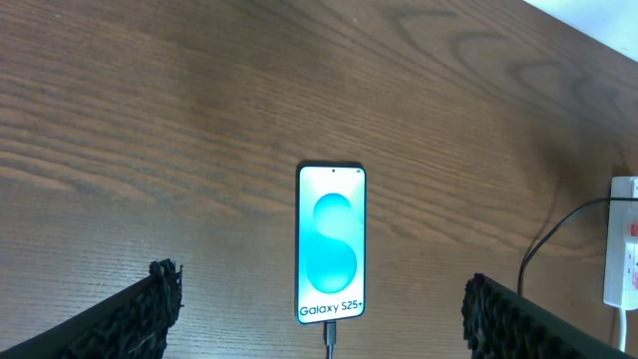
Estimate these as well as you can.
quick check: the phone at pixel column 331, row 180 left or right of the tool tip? right
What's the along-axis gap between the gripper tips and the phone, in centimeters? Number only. 22.7
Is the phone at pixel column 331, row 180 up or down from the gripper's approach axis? down
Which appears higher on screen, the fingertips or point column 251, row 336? the fingertips
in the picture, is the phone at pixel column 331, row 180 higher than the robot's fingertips yes
